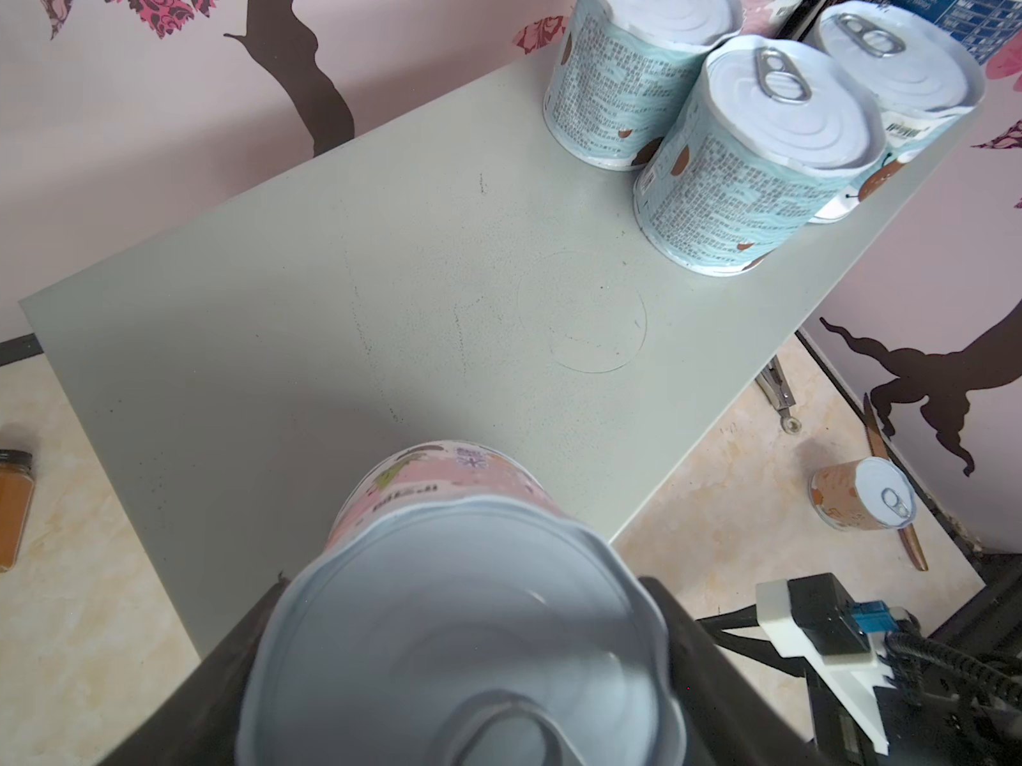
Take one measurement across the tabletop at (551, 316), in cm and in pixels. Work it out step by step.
True size ≈ 21.7 cm
Edge pixels: (445, 96), (643, 505)
Size in the image = √((643 - 445)² + (505 - 96)²) = 454 px
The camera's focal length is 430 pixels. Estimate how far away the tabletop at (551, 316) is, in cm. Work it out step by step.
Distance from the camera = focal length · true size / size in the image = 430 · 21.7 / 454 = 20.6 cm
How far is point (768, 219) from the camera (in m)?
0.180
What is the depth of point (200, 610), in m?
0.134
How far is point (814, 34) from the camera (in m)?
0.197
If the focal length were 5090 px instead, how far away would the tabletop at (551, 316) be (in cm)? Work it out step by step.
Distance from the camera = focal length · true size / size in the image = 5090 · 21.7 / 454 = 243.3 cm
